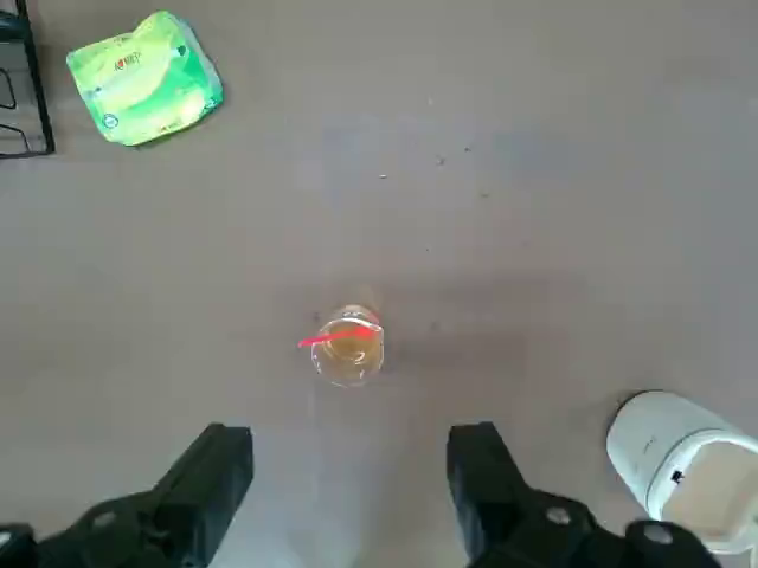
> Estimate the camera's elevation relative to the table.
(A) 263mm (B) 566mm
(B)
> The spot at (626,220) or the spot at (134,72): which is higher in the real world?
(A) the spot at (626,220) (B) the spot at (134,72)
(B)
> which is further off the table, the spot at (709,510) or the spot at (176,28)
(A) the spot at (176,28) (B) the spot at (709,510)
(B)
